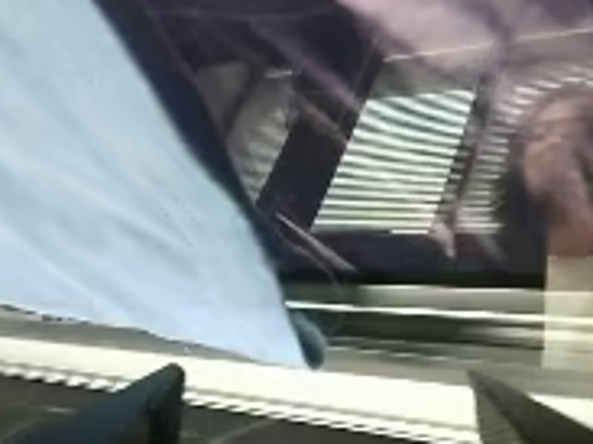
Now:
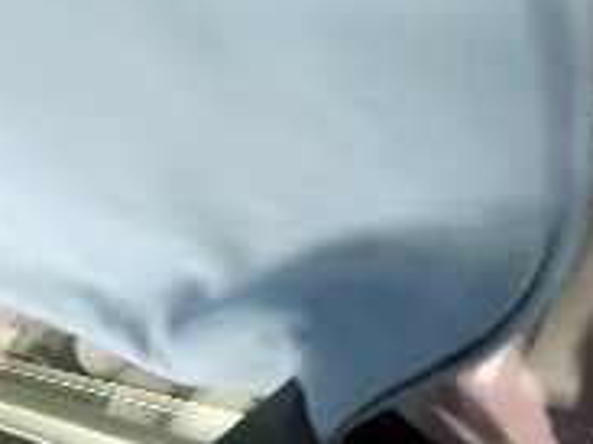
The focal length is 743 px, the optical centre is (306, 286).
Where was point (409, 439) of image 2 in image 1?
on the gripper
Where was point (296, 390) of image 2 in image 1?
on the gripper
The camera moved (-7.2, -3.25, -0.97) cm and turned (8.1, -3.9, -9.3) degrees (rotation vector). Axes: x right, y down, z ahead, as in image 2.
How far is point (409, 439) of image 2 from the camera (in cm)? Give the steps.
In image 1: it moves with the camera, so can't triangulate
Depth by eye ≈ 12.5 cm
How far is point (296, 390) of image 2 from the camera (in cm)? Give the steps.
In image 1: it moves with the camera, so can't triangulate
Depth by eye ≈ 14.9 cm
